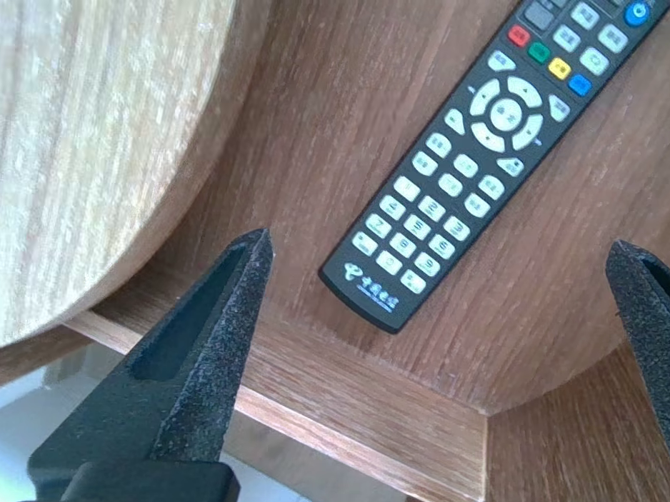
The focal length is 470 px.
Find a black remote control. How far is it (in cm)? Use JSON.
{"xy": [563, 43], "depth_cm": 19.4}
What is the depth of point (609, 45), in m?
0.192
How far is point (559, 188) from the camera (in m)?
0.225
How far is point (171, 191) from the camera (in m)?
0.152
